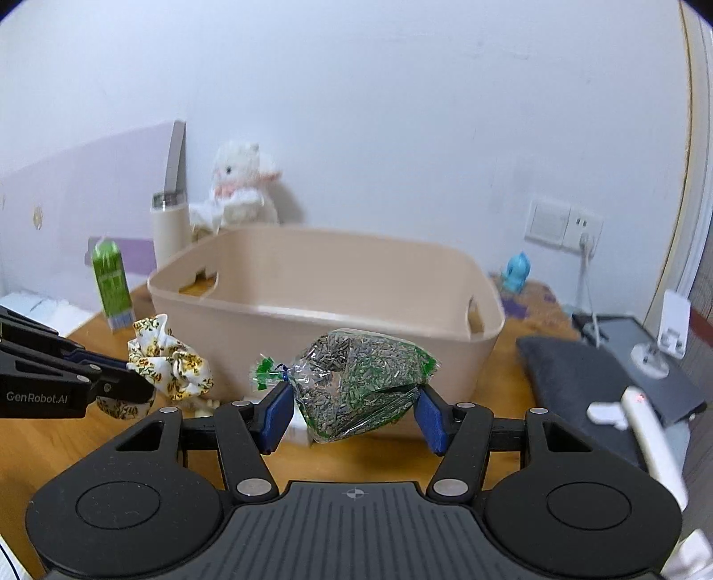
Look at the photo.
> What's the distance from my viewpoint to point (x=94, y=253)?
about 33 cm
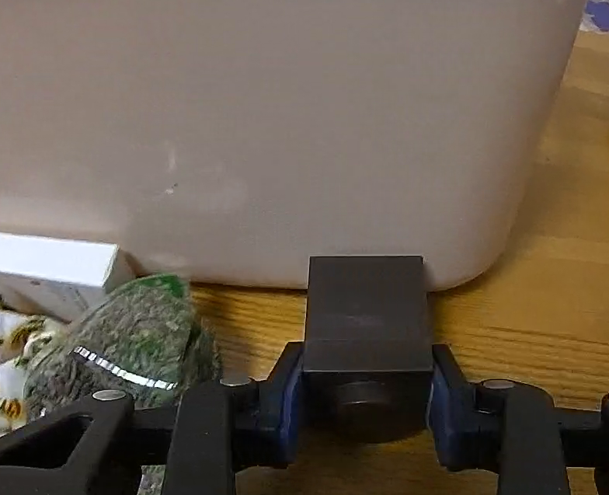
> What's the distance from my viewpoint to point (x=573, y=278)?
about 20 cm
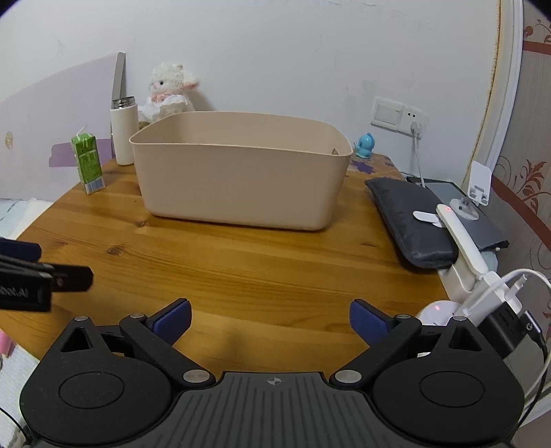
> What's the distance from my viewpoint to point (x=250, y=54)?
about 58 cm
